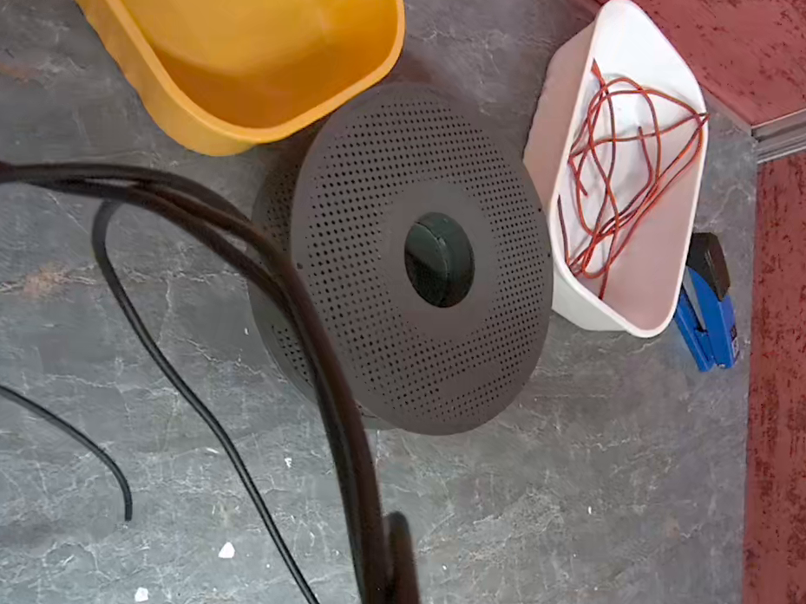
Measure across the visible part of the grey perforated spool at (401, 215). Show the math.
Real size ≈ 19.5 cm
Endpoints: (341, 109), (507, 403)
Apparent size = √((507 − 341)² + (403 − 109)²) = 338 px
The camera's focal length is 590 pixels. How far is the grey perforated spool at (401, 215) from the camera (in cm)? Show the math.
Depth = focal length × real size / apparent size = 590 × 19.5 / 338 = 34.0 cm
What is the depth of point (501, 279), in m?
0.385
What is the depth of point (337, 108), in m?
0.324
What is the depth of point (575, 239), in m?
0.523
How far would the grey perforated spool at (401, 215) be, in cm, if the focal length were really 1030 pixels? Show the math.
Depth = focal length × real size / apparent size = 1030 × 19.5 / 338 = 59.4 cm
